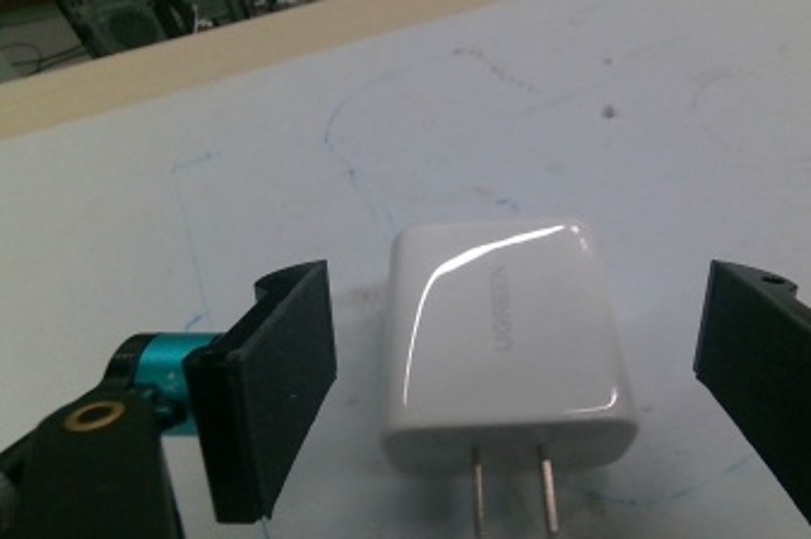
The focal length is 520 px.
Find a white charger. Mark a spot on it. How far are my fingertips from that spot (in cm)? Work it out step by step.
Where the fingertips would meet: pixel (514, 323), depth ≈ 11.4 cm
White charger: pixel (508, 393), depth ≈ 9.5 cm
Ahead = object depth − fingertip depth = 9.5 − 11.4 = -1.9 cm
Right of the fingertips ≈ -0.2 cm
Down from the fingertips ≈ 1.2 cm
Distance = √(ahead² + right² + down²) = √((-1.9)² + (-0.2)² + 1.2²) = 2.3 cm
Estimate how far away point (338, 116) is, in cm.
19.2
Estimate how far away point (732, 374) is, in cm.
9.0
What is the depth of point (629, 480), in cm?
11.1
